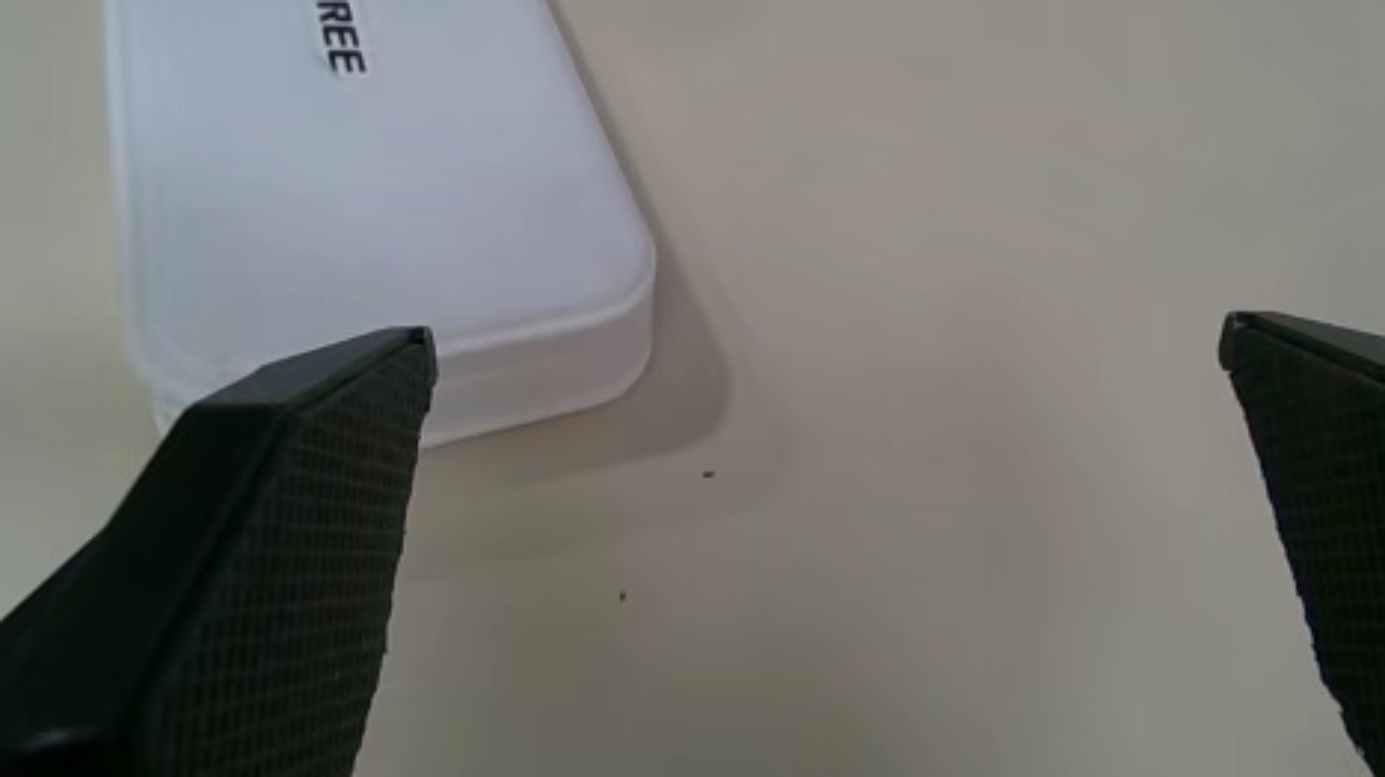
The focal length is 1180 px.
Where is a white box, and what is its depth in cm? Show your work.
Pixel: (357, 137)
Opposite edges: (109, 131), (586, 100)
Size in pixels = √((586 - 109)² + (131 - 100)²) = 478 px
Physical size ≈ 7.7 cm
Depth = focal length · physical size / size in pixels = 1180 · 7.7 / 478 = 19.0 cm
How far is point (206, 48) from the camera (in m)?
0.203
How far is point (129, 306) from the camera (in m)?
0.164
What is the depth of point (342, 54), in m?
0.207
